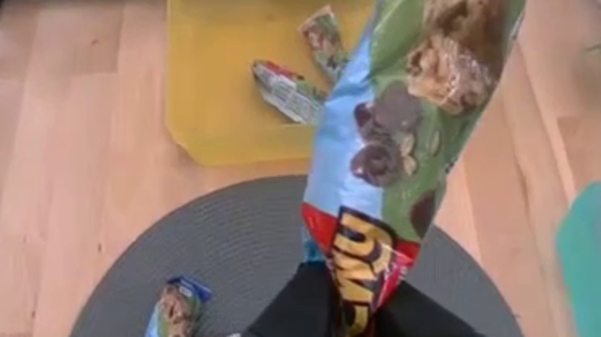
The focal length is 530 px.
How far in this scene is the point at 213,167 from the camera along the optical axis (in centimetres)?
48.4

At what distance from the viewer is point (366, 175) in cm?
8.8

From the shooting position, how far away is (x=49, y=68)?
21.48 inches

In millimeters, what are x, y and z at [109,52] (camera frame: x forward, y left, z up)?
(551, 202, 121)

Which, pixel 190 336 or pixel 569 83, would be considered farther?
pixel 569 83

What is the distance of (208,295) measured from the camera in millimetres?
423

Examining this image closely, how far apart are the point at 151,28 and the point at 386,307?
0.538m

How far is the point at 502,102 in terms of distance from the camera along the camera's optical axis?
1.661 feet

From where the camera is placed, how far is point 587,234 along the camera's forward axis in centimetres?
38.4

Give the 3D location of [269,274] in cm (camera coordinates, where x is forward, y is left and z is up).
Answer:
(43.3, 2.6, -9.0)

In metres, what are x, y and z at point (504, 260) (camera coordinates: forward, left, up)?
(0.434, -0.172, -0.078)

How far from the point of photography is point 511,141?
487mm

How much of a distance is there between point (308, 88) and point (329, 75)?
0.109 ft

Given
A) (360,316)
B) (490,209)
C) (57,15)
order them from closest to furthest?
(360,316) → (490,209) → (57,15)

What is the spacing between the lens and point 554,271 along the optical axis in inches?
16.87

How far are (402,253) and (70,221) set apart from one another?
44.1 centimetres

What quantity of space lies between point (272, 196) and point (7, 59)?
333 mm

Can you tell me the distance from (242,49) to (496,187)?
282mm

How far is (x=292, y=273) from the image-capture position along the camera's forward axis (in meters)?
0.434

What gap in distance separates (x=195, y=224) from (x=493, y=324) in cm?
26.4

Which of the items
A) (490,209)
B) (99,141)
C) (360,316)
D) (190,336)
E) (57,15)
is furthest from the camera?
(57,15)

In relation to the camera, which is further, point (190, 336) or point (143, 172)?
point (143, 172)

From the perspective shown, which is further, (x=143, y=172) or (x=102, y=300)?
(x=143, y=172)
